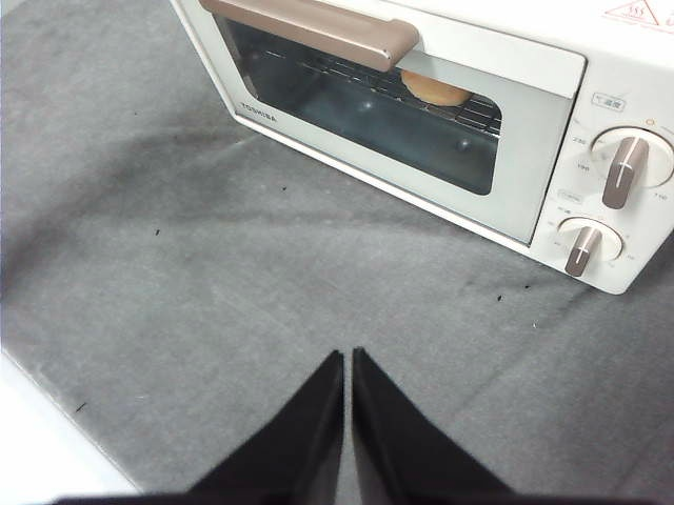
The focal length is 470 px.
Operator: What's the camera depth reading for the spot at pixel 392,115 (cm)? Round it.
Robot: Approx. 44 centimeters.
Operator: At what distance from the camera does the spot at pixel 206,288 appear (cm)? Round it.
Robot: Approx. 41 centimeters.
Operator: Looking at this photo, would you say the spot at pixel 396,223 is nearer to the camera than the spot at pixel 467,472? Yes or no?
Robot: No.
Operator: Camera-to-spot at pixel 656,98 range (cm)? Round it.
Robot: Approx. 19 centimeters.
